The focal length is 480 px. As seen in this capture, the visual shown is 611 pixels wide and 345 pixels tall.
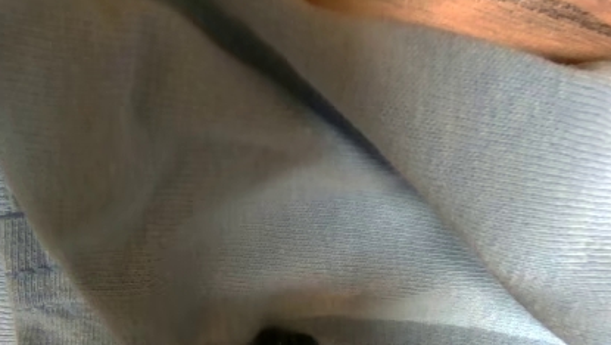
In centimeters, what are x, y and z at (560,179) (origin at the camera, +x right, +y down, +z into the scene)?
(4.2, 0.1, 8.1)

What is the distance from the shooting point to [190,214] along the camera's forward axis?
86 mm

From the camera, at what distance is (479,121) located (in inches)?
3.13

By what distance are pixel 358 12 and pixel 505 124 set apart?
3.0 centimetres

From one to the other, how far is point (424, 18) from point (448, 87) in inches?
0.45

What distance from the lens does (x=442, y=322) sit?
9.3 cm

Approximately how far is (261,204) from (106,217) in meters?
0.03

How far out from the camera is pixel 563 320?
9.0cm

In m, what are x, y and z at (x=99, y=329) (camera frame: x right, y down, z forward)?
(-0.041, 0.032, 0.094)

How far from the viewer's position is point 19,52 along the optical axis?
2.97 inches

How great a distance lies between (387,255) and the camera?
0.09 metres

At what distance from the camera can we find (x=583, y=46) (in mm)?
77

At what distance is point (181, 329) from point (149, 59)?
0.170ft

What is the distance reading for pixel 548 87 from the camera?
0.255ft

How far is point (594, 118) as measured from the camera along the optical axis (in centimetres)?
7.8

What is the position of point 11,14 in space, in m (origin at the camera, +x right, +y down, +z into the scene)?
(-0.046, -0.025, 0.073)

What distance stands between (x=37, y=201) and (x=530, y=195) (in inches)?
3.41
